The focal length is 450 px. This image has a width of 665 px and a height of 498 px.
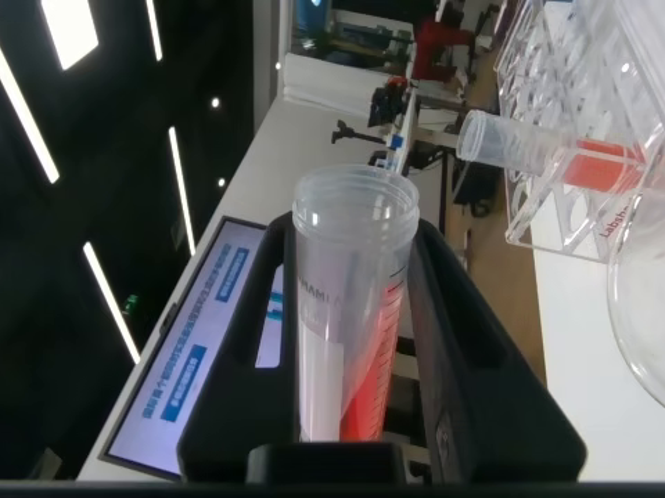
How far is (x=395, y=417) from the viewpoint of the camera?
2.875 meters

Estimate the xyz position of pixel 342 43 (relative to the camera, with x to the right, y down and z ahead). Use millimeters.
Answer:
(117, -2387, 5173)

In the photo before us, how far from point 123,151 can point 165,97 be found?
81.1 cm

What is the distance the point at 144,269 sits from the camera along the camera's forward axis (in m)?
5.340

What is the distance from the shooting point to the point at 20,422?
4151 millimetres

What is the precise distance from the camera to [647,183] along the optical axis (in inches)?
11.04

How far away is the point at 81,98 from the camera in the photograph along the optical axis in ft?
12.792

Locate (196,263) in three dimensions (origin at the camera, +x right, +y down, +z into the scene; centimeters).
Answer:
(-102.0, 10.8, 330.0)

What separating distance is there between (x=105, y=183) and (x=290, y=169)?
6.156ft

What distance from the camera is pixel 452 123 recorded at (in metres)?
4.078

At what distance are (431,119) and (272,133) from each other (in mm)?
1598

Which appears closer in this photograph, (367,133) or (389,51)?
(367,133)

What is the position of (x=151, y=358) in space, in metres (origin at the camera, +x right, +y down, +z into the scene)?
(-1.170, 0.712, 2.842)

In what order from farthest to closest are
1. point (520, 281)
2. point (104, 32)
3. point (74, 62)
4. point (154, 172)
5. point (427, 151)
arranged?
point (154, 172) > point (104, 32) > point (74, 62) > point (427, 151) > point (520, 281)

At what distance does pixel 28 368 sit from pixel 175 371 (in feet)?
7.441

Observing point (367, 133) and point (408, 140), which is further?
point (367, 133)

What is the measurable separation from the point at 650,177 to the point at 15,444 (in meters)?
5.433

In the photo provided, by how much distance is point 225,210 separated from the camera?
395.7 centimetres

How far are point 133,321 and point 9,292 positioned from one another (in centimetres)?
184.5

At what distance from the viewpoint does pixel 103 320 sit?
4.841 meters

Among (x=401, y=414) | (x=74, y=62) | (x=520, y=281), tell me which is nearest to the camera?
(x=520, y=281)

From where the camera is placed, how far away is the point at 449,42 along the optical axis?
12.827 feet

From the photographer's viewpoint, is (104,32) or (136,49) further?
(136,49)
